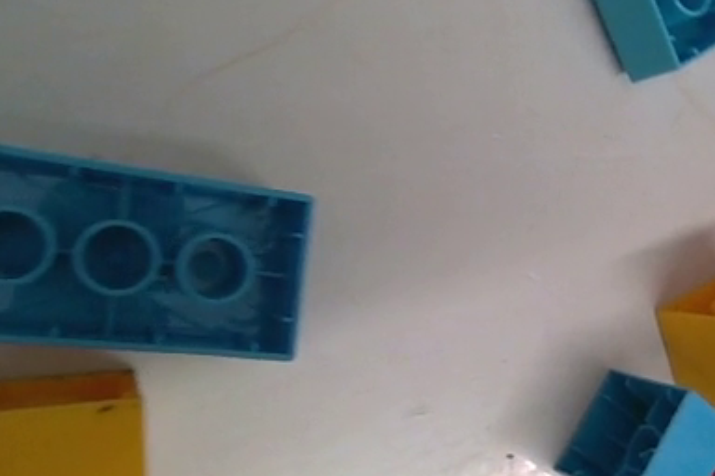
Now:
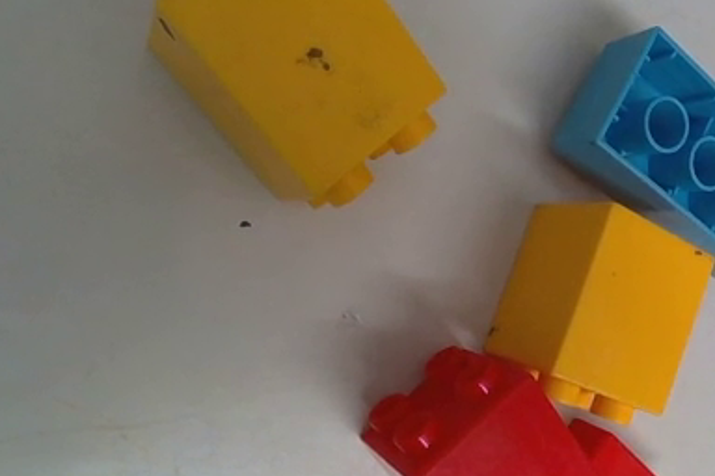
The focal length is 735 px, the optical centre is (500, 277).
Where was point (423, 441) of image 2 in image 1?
out of view
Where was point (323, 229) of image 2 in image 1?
out of view
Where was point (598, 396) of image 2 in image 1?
out of view
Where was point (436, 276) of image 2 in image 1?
out of view
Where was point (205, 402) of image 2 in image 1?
out of view
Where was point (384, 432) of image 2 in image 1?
out of view
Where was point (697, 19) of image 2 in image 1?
[97, 30]
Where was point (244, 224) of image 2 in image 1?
out of view
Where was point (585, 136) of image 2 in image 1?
out of view
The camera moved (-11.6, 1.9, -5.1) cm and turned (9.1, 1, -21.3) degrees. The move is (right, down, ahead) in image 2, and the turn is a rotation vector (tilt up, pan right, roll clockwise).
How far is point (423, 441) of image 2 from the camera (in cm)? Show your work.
Match in image 1: out of view, so can't triangulate
Depth ≈ 14.1 cm
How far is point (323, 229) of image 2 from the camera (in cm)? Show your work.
Match in image 1: out of view, so can't triangulate
Depth ≈ 15.5 cm
